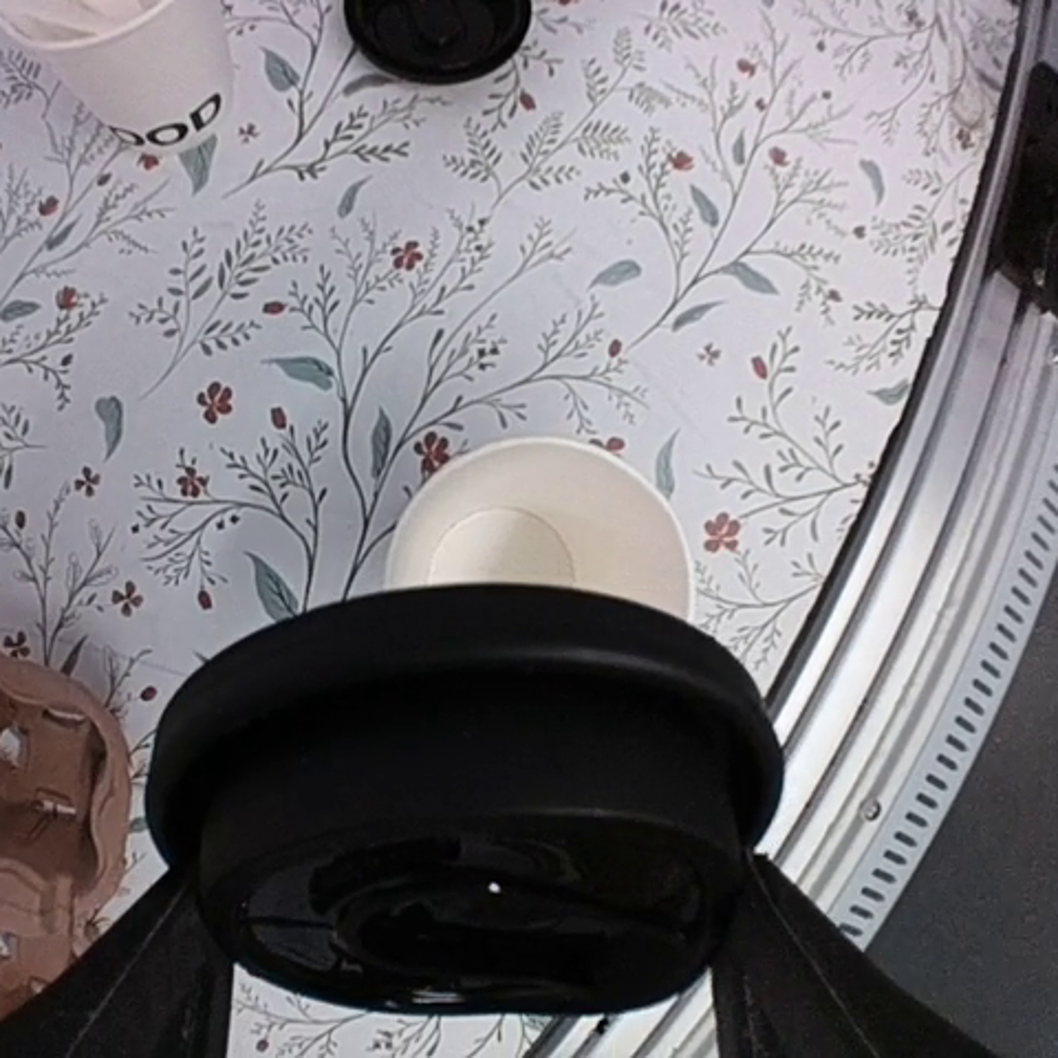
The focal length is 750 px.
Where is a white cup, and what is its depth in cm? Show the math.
Location: (549, 512)
Opposite edges: (409, 506), (681, 535)
Apparent size = sqrt((681 - 409)^2 + (535 - 506)^2) = 274 px
True size: about 7.7 cm
Depth = focal length * true size / apparent size = 750 * 7.7 / 274 = 21.1 cm
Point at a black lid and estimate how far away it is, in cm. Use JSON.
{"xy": [437, 42], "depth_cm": 31.1}
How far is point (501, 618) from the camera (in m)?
0.07
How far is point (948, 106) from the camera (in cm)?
34.4
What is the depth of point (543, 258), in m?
0.32
